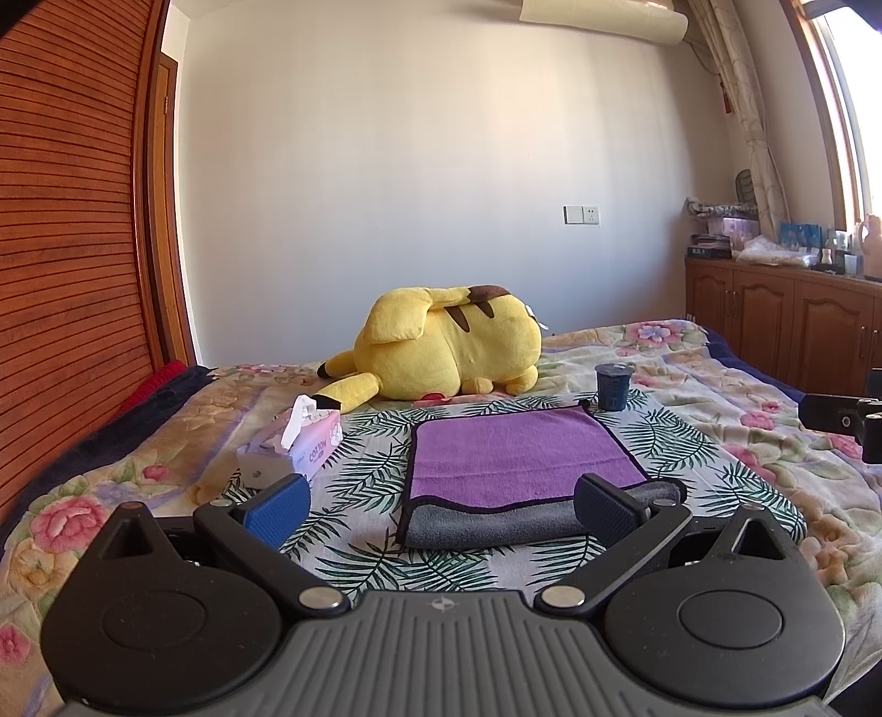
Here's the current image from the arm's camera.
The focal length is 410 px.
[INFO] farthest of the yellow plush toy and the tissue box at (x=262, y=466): The yellow plush toy
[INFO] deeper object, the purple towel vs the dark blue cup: The dark blue cup
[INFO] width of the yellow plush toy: 21.1cm
